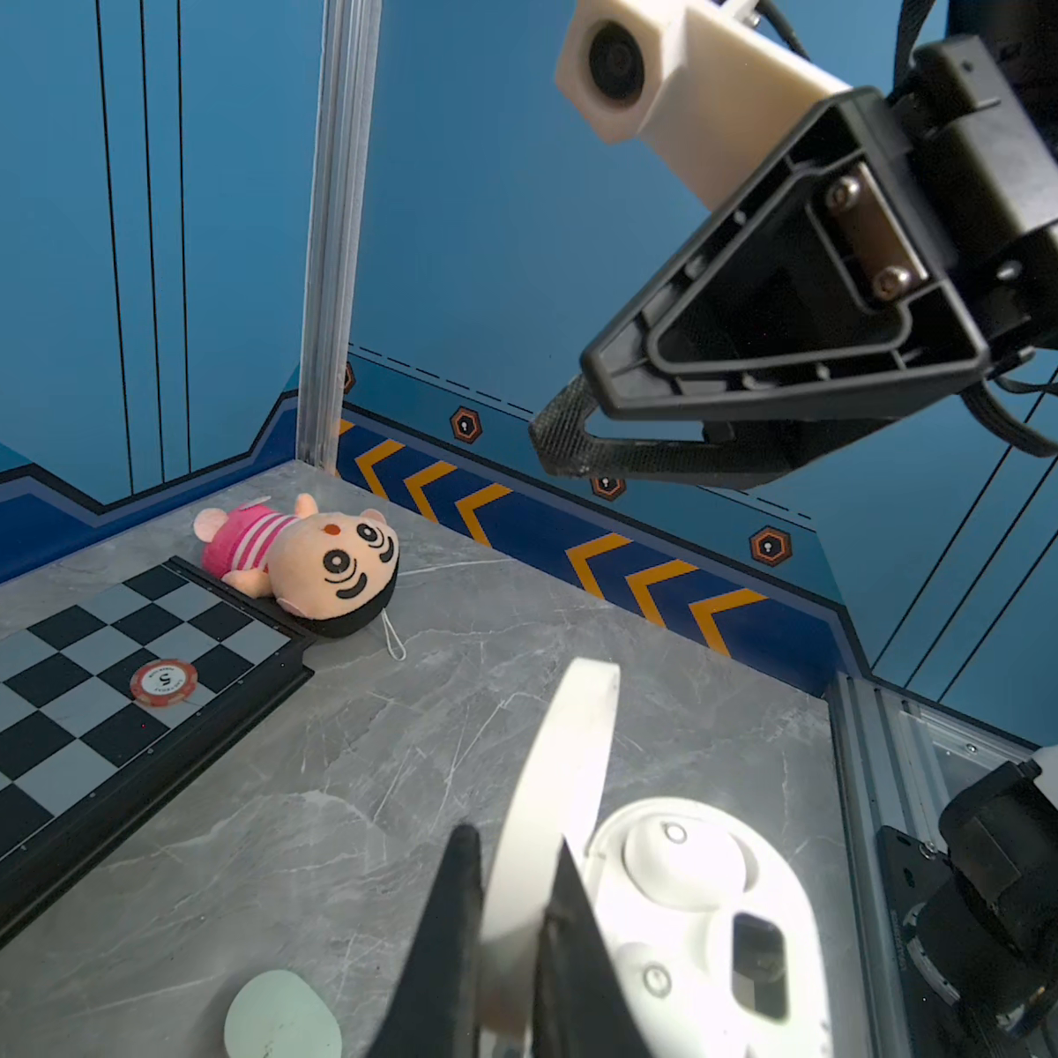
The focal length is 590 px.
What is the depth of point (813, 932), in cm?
9.8
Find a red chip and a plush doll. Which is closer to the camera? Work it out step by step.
Red chip: at (167, 681), depth ≈ 40.8 cm
Plush doll: at (313, 560), depth ≈ 49.7 cm
Compare the depths: 40.8 < 49.7
Closer to the camera: red chip
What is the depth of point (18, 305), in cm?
47.0
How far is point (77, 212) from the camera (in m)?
0.484
